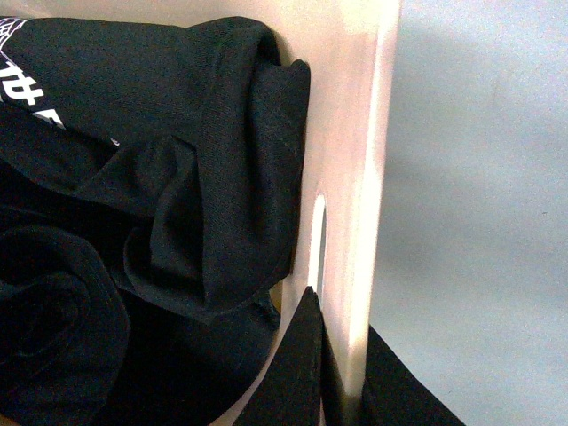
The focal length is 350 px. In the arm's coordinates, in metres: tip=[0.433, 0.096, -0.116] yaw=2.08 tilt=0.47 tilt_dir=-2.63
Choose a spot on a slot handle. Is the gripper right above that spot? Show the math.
Slot handle: at (318, 231)
Spot straight below the gripper: (303, 266)
Error right in the image ≈ 0.003 m
Error up in the image ≈ 0.018 m
Image right, in the arm's axes = (cos(yaw), sin(yaw)) = (cos(2.08), sin(2.08)) = (-0.487, 0.873)
Image up, in the arm's axes = (-sin(yaw), cos(yaw)) = (-0.873, -0.487)
Move = error right × image right + error up × image up = 0.003 × (-0.487, 0.873) + 0.018 × (-0.873, -0.487) = (-0.017, -0.006) m
New position = tip + move = (0.433, 0.096) + (-0.017, -0.006) = (0.416, 0.090) m
Distance to move = √((-0.017)² + (-0.006)²) = 0.018 m
Lined up (within 0.02 m)? 0.018 < 0.02, so yes
